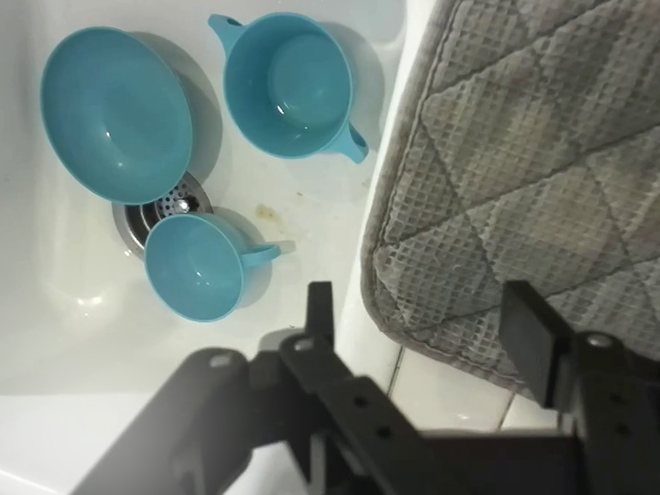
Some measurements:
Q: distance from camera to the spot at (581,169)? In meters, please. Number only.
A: 0.202
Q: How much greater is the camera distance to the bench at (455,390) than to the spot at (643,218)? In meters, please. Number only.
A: 0.063
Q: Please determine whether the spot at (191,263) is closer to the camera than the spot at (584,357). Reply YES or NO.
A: NO.
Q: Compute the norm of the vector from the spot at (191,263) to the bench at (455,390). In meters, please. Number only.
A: 0.305
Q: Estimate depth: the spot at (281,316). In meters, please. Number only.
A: 0.505
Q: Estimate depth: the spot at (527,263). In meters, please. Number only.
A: 0.221
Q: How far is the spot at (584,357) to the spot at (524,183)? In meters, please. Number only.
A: 0.106
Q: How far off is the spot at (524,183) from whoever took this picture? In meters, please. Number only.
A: 0.209
